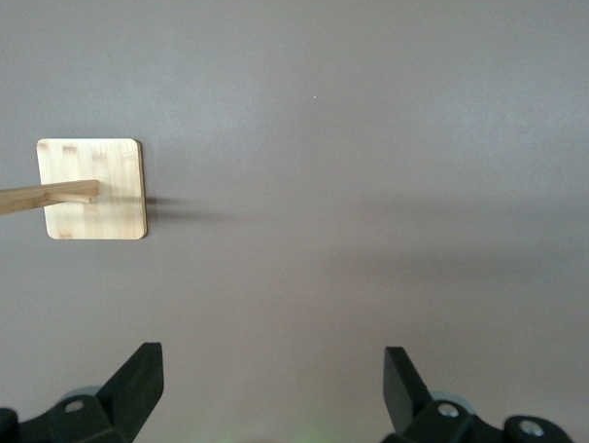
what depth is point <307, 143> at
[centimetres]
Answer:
59.0 cm.
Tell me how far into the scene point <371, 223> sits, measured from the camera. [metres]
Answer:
0.610 m.
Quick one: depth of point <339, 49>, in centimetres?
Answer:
56.5 cm.
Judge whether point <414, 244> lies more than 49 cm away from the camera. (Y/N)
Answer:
Y.
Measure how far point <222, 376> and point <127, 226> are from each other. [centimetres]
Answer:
30.6 cm.
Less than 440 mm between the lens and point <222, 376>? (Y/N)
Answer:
N.
